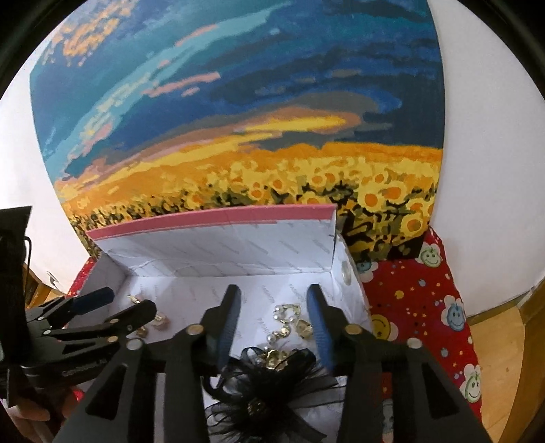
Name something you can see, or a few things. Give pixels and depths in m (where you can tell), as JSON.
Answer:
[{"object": "red smiley-print cloth", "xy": [413, 297], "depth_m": 0.154}, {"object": "black mesh bow", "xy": [268, 394]}, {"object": "sunflower painting", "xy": [238, 118], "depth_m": 0.139}]

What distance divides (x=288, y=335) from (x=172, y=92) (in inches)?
8.53

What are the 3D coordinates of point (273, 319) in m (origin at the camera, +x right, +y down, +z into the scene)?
(0.001, 0.084, 0.167)

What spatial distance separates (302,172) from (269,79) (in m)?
0.075

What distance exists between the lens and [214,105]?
0.441 feet

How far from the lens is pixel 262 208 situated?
0.143 metres

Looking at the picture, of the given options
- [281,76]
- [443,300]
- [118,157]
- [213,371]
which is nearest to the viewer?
[213,371]

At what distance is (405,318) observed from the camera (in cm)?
14.1

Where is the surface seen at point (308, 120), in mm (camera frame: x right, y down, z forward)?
(25, -71, 135)

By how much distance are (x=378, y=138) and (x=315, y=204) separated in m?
0.071

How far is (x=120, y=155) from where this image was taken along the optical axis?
162 millimetres

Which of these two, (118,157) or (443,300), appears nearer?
(443,300)

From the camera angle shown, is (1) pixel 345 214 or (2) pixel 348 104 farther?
(1) pixel 345 214

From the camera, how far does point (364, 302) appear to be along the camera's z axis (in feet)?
0.374

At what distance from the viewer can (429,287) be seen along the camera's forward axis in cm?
15.6

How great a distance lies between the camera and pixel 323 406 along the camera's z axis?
8.3 centimetres

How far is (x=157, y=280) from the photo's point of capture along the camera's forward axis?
0.737 ft

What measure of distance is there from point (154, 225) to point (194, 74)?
0.131 meters
